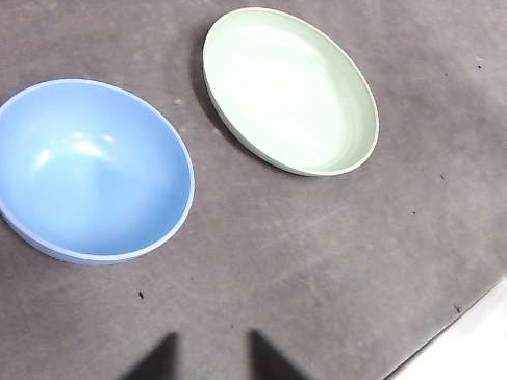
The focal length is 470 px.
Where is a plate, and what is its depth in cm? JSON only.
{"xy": [289, 91], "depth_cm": 49.4}
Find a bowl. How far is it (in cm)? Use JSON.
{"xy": [87, 171], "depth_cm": 35.4}
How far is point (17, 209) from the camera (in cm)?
30.6
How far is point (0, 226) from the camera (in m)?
0.33
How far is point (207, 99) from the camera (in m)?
0.45
